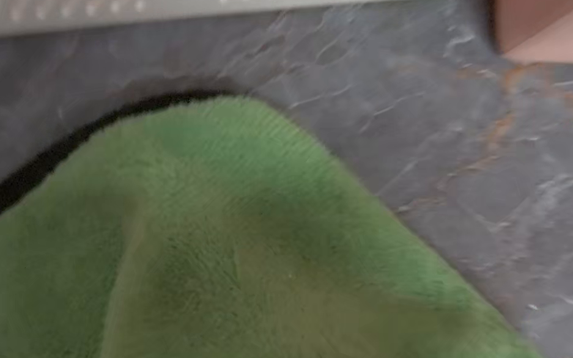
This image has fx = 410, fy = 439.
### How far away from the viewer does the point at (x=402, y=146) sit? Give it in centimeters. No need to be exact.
The camera is 13 centimeters from the point at (x=402, y=146).

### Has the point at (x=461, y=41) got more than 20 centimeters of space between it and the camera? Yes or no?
No.

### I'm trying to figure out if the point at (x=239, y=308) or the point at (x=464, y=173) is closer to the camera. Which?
The point at (x=239, y=308) is closer.

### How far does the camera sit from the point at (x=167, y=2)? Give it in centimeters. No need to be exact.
11 centimeters or so.

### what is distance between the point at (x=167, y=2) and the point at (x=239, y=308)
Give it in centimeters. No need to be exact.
Approximately 8 centimeters.

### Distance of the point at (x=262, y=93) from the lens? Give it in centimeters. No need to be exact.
I'd estimate 12 centimeters.

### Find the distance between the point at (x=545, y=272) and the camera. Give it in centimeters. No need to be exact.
13 centimeters.

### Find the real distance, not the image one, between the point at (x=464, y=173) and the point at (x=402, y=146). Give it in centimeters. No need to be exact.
~2 centimeters

